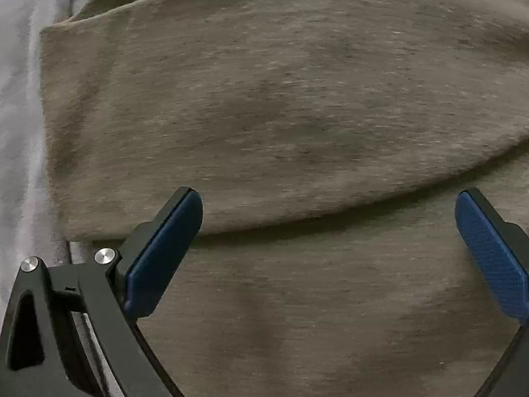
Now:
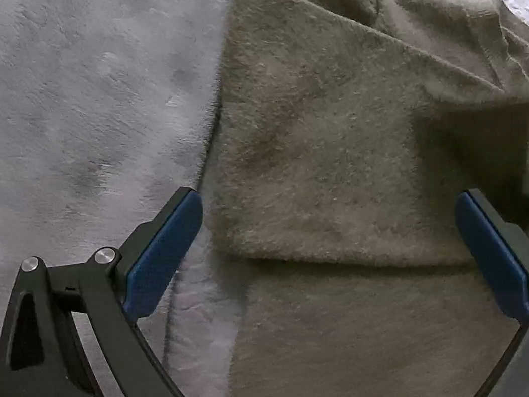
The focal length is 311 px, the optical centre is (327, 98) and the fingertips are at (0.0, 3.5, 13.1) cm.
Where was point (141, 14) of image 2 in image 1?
[9, 99]
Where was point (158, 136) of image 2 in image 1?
[31, 172]
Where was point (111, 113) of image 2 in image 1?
[12, 169]
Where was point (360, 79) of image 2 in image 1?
[119, 59]
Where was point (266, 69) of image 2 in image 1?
[55, 95]
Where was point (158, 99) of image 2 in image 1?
[29, 148]
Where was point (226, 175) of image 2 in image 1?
[48, 183]
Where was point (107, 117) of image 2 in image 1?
[11, 171]
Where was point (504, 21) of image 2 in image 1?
out of view
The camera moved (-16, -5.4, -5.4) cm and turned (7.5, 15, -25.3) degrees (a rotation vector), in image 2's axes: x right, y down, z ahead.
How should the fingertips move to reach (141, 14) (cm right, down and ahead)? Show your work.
In image 1: (9, 99)
Lens distortion: too large to triangulate
Depth ~ 13.5 cm
Right of the camera ~ -9.6 cm
Down from the camera ~ -4.3 cm
Offset = (right, down, depth) - fingertips = (-9.6, -4.3, 13.5) - (0.0, 3.5, 13.1) = (-9.6, -7.8, 0.4) cm
Between the fingers? no
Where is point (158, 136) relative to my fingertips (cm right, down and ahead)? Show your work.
In image 1: (31, 172)
Lens distortion: too large to triangulate
Depth ~ 12.8 cm
Right of the camera ~ -7.8 cm
Down from the camera ~ 1.8 cm
Offset = (right, down, depth) - fingertips = (-7.8, 1.8, 12.8) - (0.0, 3.5, 13.1) = (-7.8, -1.7, -0.3) cm
Between the fingers? no
